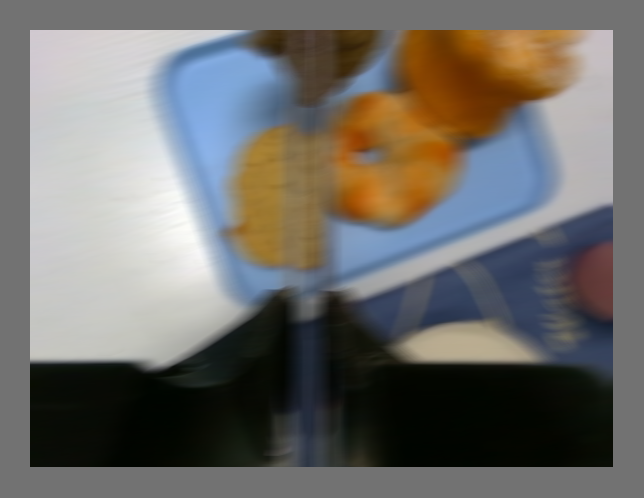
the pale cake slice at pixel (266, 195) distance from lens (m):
0.304
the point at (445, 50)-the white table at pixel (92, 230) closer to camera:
point at (445, 50)
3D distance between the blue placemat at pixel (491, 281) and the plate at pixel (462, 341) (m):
0.059
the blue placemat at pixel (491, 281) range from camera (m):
0.348
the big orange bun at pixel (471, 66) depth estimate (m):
0.253
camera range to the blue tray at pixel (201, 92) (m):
0.320
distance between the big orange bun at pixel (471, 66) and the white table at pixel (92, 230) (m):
0.304
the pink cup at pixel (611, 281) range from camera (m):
0.310
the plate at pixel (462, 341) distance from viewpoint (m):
0.341
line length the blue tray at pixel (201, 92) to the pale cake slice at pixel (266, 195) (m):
0.104
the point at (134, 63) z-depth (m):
0.318
